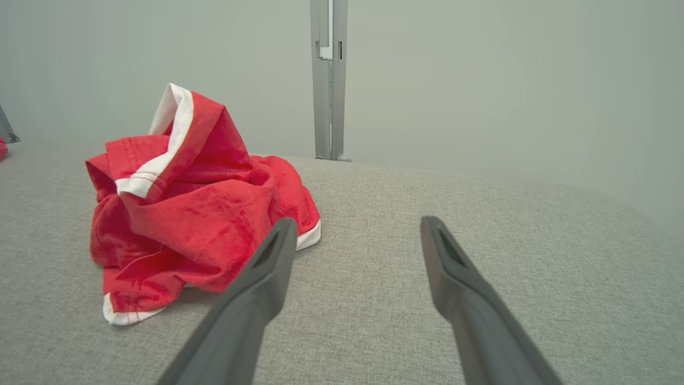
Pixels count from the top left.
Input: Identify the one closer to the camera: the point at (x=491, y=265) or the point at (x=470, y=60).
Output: point at (x=491, y=265)
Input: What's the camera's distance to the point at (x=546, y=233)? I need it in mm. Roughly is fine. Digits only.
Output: 316
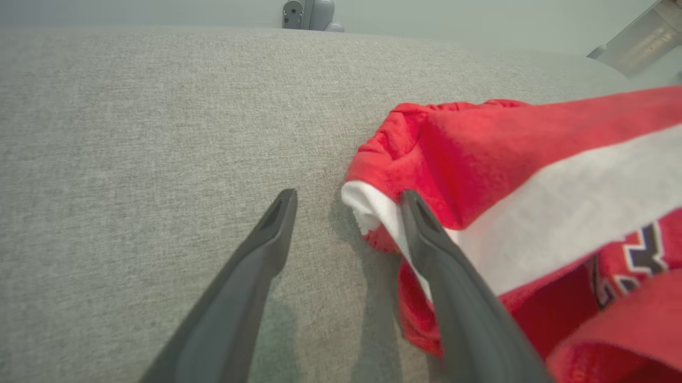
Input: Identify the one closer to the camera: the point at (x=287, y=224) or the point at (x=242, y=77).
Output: point at (x=287, y=224)
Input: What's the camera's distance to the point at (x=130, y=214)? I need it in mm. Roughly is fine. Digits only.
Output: 104
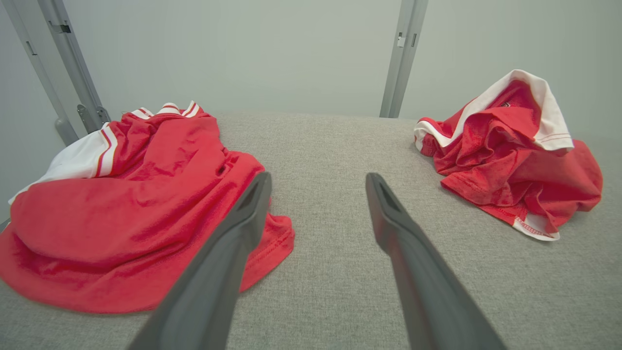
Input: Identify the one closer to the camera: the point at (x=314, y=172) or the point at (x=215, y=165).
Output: point at (x=215, y=165)
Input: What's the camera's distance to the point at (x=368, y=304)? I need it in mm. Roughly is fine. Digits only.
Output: 171
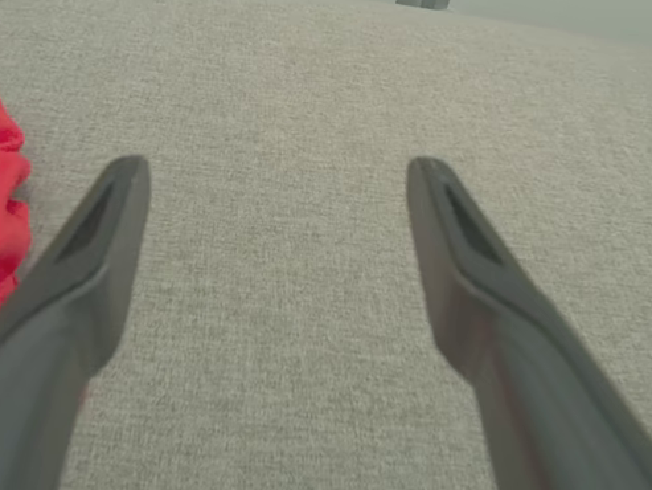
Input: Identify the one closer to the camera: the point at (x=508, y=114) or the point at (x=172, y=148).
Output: point at (x=172, y=148)
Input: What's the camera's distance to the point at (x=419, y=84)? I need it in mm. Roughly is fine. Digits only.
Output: 326
